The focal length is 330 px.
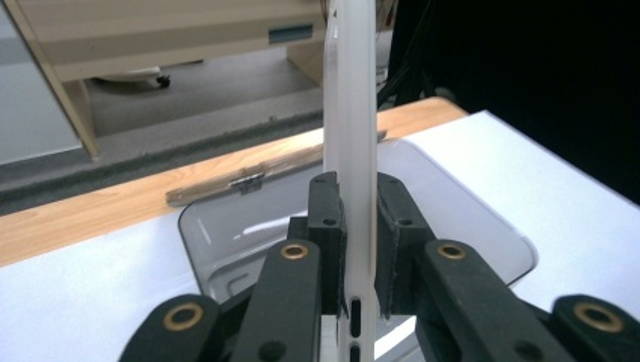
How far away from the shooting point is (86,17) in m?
1.030

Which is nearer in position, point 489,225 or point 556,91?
point 489,225

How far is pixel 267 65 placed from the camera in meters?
2.004

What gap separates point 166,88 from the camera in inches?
68.40

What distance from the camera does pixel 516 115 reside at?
125.3 cm

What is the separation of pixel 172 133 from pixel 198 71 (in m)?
0.596

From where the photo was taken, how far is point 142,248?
1.095 feet

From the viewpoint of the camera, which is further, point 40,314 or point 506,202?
point 506,202

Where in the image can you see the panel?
(349,97)

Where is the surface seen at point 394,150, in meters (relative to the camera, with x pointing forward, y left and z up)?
(0.477, -0.108, 0.045)

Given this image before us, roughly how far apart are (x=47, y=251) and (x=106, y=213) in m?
0.066

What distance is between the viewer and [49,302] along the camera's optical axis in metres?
0.287

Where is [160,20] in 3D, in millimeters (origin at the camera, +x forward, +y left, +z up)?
(1137, 559, 564)

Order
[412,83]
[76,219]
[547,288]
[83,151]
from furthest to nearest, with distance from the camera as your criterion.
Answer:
1. [412,83]
2. [83,151]
3. [76,219]
4. [547,288]

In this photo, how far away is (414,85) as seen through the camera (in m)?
1.512

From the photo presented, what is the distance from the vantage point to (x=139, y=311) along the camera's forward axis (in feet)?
0.943

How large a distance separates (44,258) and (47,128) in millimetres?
1134

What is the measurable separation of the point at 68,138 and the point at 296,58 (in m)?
1.235
